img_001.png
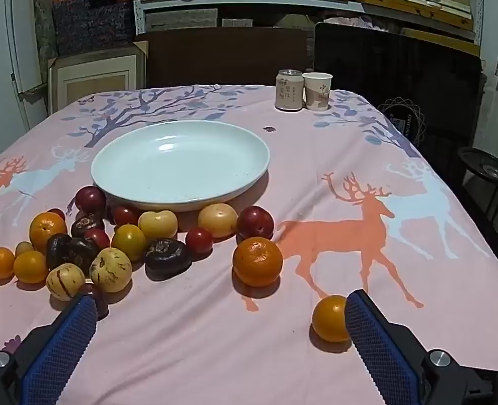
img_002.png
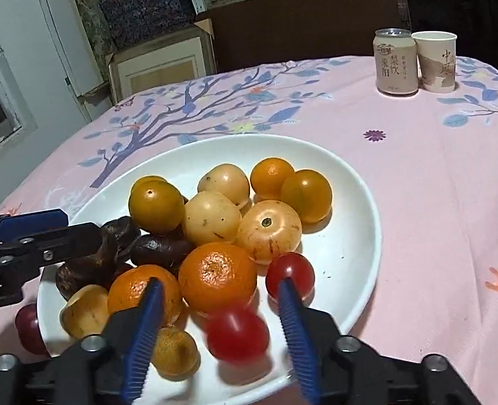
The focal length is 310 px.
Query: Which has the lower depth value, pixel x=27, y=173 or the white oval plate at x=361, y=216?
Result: the white oval plate at x=361, y=216
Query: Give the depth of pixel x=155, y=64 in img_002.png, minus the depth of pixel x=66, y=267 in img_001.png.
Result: 111.6 centimetres
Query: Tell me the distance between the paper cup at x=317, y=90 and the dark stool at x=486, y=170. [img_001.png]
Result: around 109.5 centimetres
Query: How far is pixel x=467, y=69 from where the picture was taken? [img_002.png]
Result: around 41.1 centimetres
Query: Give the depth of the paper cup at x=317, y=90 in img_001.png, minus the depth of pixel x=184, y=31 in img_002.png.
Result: -59.3 centimetres
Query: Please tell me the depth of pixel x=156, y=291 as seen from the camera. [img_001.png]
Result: around 26.9 centimetres
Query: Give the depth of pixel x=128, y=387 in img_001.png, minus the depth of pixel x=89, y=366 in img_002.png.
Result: 12.0 centimetres
